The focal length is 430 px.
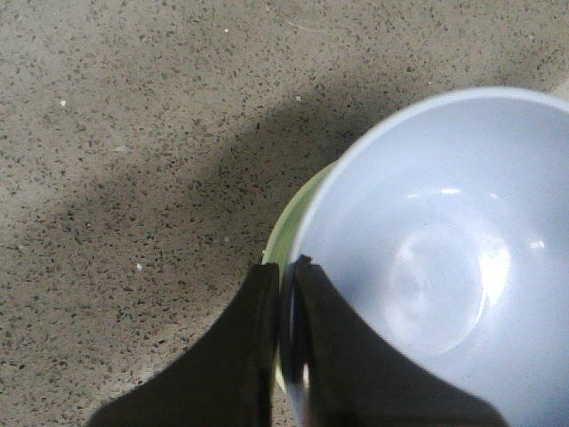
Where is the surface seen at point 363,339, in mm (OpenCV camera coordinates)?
(14, 27, 81)

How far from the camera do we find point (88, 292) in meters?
0.214

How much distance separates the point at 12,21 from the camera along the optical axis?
0.713 feet

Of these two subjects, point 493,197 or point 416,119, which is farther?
point 493,197

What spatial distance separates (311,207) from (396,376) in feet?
0.217

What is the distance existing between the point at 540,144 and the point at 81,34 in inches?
8.41

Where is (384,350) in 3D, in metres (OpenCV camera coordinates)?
(0.018, 0.028, 0.077)

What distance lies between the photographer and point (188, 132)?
22.9 centimetres

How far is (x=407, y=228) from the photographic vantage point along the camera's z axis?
0.166m

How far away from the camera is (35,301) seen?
8.22 inches

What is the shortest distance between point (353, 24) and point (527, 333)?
0.182 metres

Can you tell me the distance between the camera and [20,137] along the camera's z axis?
0.213 metres

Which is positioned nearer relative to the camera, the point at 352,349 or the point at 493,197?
the point at 352,349

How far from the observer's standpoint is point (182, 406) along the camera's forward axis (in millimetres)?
59

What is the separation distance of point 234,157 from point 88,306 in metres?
0.102

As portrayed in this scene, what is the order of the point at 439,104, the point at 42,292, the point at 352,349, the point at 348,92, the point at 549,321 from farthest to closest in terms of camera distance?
1. the point at 348,92
2. the point at 42,292
3. the point at 549,321
4. the point at 439,104
5. the point at 352,349

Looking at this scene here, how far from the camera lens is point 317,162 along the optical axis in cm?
24.2

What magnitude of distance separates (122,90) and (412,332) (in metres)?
0.179

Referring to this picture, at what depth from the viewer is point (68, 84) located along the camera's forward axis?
8.65 inches

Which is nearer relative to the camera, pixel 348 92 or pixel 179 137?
pixel 179 137

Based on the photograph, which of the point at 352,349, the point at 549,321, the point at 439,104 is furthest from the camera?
the point at 549,321

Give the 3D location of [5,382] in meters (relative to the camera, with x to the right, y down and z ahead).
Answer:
(-0.130, 0.087, 0.203)

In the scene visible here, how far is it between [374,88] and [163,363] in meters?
0.186
